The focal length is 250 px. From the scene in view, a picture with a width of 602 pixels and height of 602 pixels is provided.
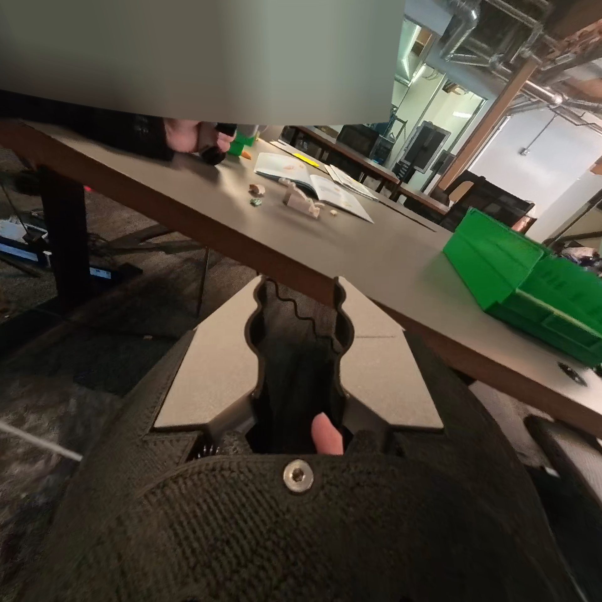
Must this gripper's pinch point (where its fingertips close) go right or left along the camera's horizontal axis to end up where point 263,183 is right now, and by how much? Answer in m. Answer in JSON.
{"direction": "left", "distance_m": 0.059}

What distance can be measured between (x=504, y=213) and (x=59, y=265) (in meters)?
2.59

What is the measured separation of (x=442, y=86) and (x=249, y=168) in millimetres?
6664

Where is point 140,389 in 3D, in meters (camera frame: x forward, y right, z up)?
(0.072, -0.046, -0.025)

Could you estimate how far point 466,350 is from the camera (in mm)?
264

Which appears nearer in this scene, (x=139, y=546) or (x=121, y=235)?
(x=139, y=546)

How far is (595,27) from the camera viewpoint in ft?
9.90

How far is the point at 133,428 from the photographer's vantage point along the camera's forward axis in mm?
63

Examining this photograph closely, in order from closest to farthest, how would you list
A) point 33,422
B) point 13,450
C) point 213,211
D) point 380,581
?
point 380,581 < point 213,211 < point 13,450 < point 33,422

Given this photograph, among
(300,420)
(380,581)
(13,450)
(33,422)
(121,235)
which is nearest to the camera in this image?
(380,581)

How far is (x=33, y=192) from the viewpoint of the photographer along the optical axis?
4.017 feet

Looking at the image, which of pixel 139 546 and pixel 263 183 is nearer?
pixel 139 546

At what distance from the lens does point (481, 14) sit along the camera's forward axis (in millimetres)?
3692

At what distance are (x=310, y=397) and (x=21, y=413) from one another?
85.2cm

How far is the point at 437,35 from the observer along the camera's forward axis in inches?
148.12

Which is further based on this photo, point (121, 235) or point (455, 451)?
point (121, 235)

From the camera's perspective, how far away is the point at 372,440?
0.06 meters

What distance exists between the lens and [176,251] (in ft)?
4.52

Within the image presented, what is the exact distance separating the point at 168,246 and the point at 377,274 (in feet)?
4.51

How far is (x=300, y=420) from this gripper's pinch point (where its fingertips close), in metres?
0.91

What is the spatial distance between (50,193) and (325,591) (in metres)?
0.96

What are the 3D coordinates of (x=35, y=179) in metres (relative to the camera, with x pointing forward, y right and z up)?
(1.197, -1.258, 0.574)

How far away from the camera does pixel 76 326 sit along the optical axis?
0.85 meters

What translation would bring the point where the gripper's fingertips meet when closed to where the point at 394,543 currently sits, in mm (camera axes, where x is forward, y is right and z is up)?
(-111, 16, -54)

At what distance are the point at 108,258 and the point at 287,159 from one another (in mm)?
1045

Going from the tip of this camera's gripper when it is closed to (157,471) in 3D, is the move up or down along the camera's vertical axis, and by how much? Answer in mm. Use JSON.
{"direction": "down", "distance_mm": 50}

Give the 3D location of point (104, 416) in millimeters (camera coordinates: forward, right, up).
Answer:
(704, -547, -322)
